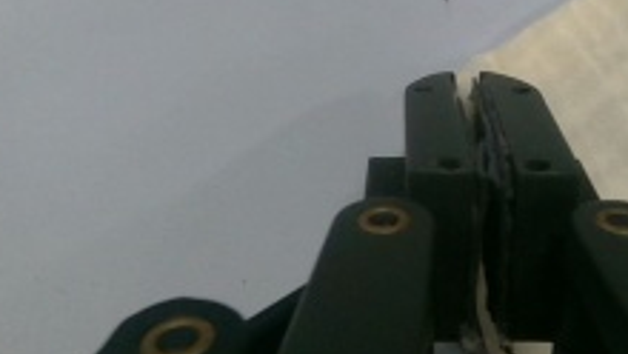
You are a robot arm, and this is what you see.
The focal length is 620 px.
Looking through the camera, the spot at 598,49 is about 111 mm away.
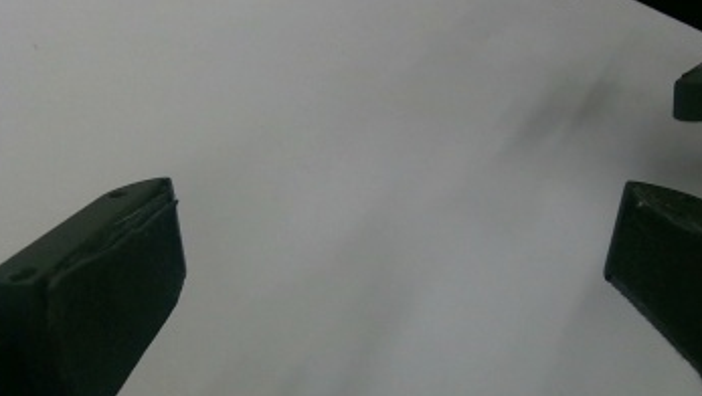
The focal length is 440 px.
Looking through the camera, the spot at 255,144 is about 233 mm away.
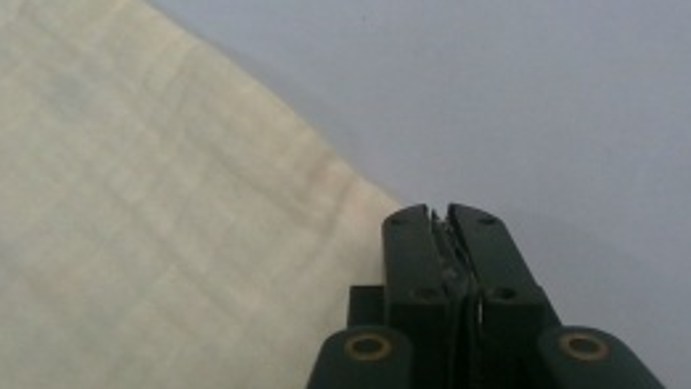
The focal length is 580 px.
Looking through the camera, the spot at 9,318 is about 127 mm away.
